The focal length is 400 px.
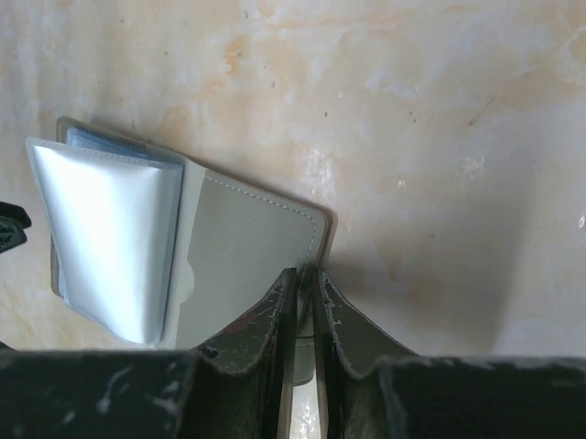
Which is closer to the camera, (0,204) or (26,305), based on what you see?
(0,204)

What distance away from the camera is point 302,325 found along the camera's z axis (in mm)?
158

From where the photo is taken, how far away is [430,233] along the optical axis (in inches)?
4.97

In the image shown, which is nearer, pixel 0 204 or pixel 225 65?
pixel 225 65

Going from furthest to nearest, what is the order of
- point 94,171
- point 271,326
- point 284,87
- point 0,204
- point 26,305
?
point 26,305
point 0,204
point 94,171
point 284,87
point 271,326

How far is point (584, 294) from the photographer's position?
0.104 metres

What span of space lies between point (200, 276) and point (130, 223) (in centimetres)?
3.9

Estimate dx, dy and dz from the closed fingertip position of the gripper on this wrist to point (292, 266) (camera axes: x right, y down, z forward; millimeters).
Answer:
(-5, -3, 8)

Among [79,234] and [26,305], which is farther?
[26,305]

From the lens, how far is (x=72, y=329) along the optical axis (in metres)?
0.264

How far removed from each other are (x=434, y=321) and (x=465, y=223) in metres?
0.035

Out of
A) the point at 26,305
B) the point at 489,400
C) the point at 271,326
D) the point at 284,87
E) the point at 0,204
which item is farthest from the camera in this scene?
the point at 26,305

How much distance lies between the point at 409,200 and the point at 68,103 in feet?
0.673

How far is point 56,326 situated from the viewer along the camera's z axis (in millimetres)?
276

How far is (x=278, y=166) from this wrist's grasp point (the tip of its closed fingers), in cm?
4.4

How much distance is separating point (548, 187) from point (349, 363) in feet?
0.268

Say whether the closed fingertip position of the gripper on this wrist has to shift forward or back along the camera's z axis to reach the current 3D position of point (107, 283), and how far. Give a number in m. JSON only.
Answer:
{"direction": "forward", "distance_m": 0.046}

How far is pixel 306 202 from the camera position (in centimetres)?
15.2

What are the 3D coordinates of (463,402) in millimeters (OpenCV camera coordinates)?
(13, 14, 30)

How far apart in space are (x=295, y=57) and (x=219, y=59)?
0.124 feet

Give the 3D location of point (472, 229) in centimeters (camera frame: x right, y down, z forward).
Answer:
(5.5, 0.3, 11.9)

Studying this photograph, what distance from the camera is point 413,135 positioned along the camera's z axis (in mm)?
126

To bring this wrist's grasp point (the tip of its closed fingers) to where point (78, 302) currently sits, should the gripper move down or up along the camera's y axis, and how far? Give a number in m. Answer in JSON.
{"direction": "down", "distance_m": 0.024}

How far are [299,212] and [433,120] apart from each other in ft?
0.192

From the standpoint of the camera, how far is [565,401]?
1.17 inches

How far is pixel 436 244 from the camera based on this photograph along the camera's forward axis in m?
0.126

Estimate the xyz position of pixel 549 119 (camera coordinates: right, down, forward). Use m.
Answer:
(0.071, -0.028, 0.104)
